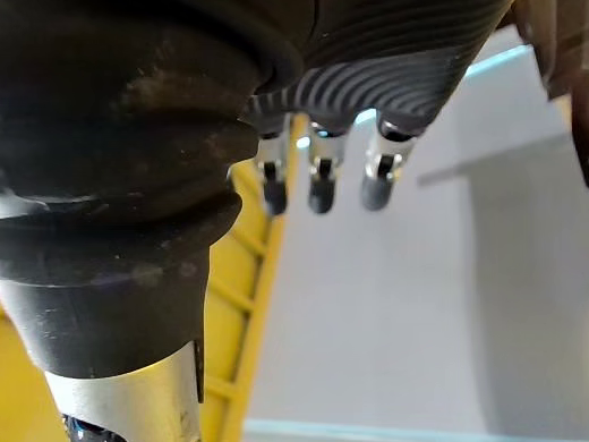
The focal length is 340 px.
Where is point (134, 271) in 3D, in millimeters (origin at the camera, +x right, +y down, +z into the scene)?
(-25, 8, 53)

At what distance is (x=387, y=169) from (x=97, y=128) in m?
0.132

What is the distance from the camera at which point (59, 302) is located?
5.5cm

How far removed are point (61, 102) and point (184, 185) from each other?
0.019 metres

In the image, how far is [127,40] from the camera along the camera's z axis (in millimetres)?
44

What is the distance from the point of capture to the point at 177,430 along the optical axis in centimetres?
7.3

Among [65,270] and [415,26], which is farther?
[415,26]

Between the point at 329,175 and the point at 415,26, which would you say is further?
the point at 329,175

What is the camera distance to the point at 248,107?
106 millimetres

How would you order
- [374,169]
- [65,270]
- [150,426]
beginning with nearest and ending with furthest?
[65,270] → [150,426] → [374,169]

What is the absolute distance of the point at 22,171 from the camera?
4.3 centimetres

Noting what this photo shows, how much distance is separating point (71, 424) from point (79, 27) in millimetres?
71

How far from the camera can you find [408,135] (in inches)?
5.00

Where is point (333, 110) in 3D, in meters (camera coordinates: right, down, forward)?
(0.011, -0.031, 0.102)

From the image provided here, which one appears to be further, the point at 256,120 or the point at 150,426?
the point at 256,120

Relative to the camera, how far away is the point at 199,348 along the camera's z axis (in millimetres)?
71

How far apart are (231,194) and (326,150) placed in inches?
3.91

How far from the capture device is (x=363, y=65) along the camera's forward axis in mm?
84

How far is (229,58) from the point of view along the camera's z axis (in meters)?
0.057

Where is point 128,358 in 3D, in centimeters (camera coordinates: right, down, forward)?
(-3.1, 2.6, 6.2)

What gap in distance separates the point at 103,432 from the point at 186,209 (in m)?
0.050

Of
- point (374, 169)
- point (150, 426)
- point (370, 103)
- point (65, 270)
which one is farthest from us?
point (374, 169)
